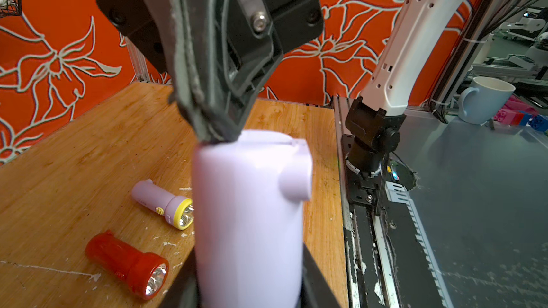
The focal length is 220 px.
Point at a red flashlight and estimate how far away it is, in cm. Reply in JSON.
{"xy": [138, 268], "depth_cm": 27.9}
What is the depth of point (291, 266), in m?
0.066
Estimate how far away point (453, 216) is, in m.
0.382
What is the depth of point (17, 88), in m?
0.496
